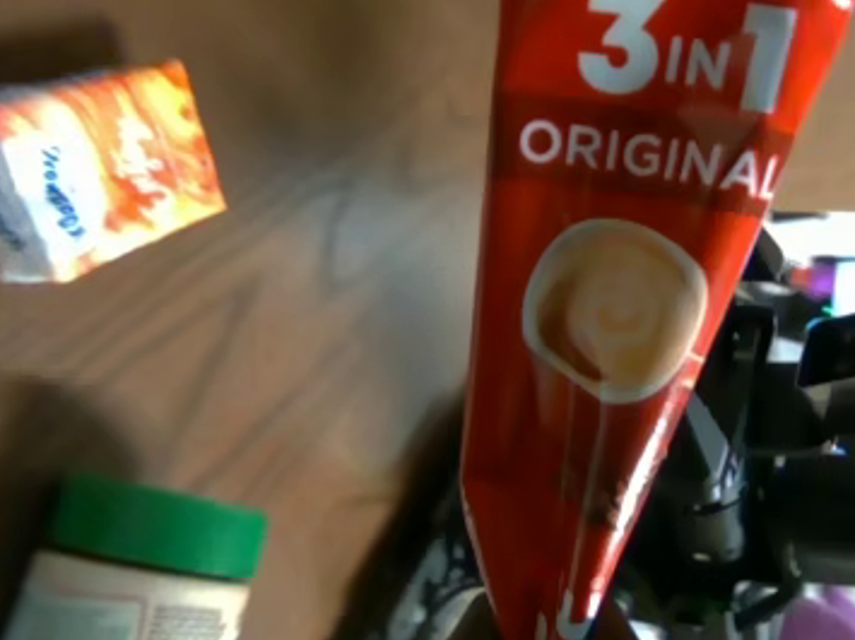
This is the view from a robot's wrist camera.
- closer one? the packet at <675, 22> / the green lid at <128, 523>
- The packet is nearer.
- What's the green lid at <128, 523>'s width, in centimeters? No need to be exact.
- Maybe 2 cm.
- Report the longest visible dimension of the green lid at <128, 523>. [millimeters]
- It comes to about 62 mm.
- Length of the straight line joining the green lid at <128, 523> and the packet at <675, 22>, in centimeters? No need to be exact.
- ~22 cm
